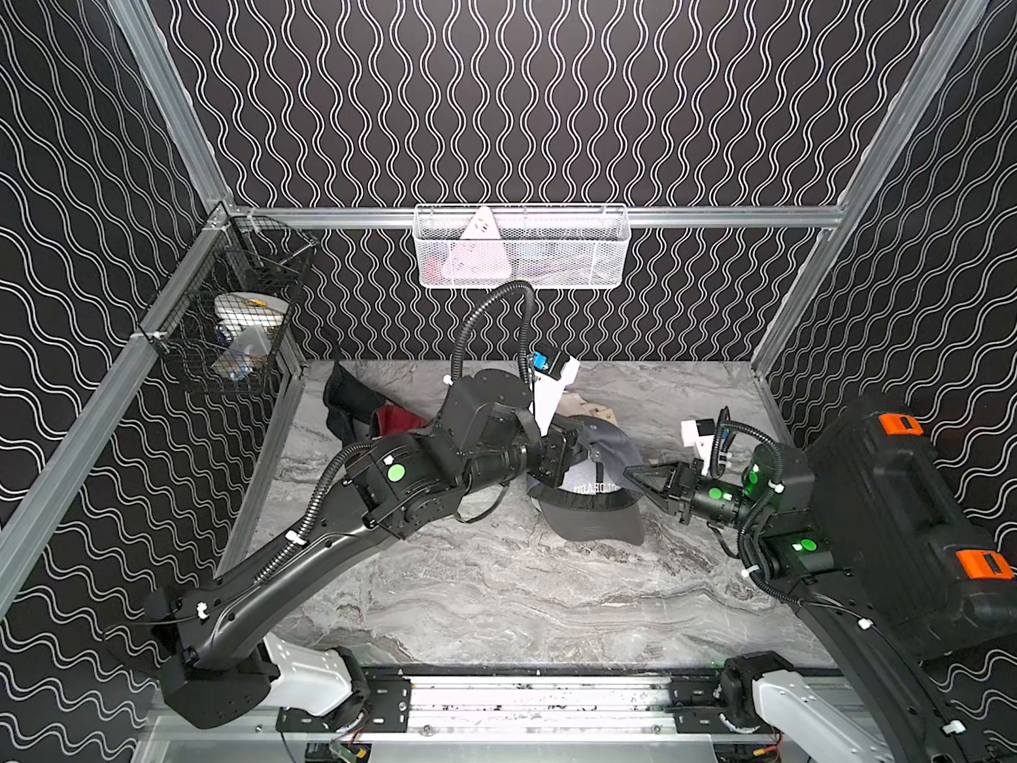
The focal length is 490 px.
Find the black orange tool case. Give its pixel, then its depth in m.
(876, 473), 0.760 m
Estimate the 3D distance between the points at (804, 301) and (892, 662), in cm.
85.1
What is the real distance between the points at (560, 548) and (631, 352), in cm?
57.5
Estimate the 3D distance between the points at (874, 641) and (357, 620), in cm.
73.0
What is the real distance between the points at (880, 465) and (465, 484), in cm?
68.4
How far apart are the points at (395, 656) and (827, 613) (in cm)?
63.2
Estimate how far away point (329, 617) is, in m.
0.849
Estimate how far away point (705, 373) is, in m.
1.213
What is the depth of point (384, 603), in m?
0.864
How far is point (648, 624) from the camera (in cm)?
84.3
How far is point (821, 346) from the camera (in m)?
1.034
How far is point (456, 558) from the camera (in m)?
0.913
